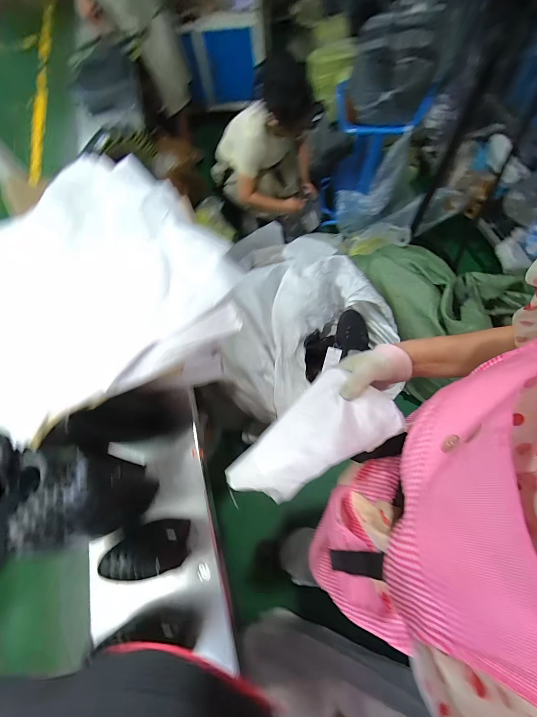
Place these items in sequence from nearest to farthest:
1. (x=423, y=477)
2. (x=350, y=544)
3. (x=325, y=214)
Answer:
(x=423, y=477) → (x=350, y=544) → (x=325, y=214)

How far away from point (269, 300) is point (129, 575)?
848 millimetres

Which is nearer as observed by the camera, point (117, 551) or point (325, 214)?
point (117, 551)

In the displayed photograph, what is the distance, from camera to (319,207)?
167.7 cm

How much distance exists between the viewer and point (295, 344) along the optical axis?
104.5 centimetres

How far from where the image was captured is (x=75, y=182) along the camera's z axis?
47.5cm

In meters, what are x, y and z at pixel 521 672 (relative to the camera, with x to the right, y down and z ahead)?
(0.134, 0.166, 0.156)

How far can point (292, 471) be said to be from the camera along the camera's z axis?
31.1 centimetres

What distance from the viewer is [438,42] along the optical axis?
3.051 ft

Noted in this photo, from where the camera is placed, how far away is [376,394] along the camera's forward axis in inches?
15.35

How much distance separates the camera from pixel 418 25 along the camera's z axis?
2.903 ft

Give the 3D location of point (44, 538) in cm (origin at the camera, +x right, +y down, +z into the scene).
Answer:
(-30.2, 24.2, 39.7)

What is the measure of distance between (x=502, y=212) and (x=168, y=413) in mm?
1658

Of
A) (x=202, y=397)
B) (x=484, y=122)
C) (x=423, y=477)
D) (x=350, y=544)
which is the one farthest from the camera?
(x=484, y=122)

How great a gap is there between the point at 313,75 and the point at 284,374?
2.02 metres

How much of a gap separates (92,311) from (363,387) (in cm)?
44.0

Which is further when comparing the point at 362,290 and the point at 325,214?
the point at 325,214

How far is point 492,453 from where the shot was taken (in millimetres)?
197

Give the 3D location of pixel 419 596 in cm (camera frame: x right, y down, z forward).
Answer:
(12.5, 19.7, 24.5)

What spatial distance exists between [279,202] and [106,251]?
1167mm

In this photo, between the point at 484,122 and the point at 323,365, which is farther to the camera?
the point at 484,122

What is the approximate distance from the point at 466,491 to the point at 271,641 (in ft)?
3.31

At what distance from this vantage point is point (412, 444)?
0.32m
